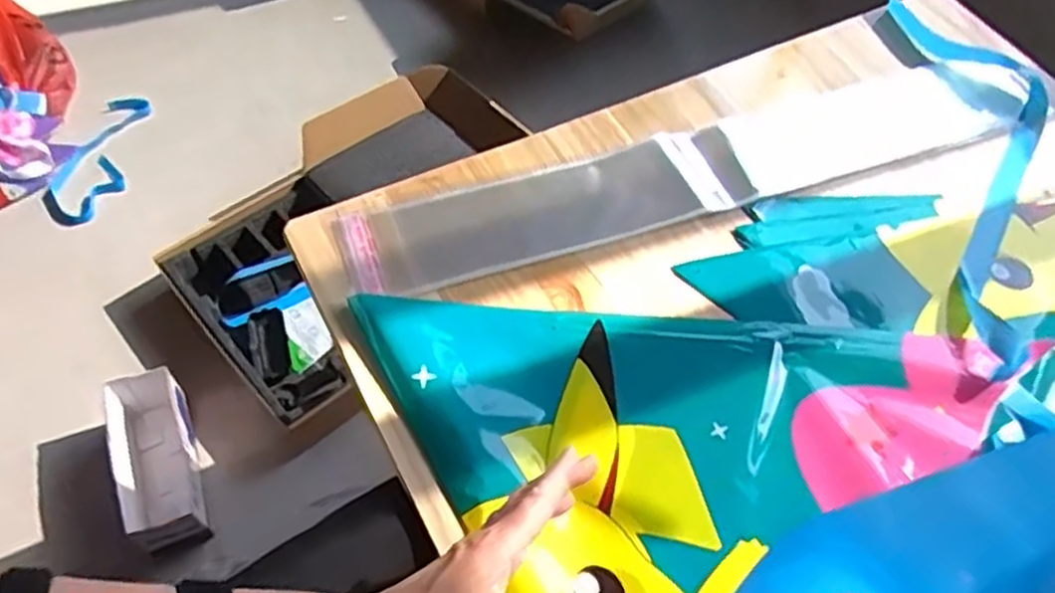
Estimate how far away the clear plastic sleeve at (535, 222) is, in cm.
65.2
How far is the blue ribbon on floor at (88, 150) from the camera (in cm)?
129.8
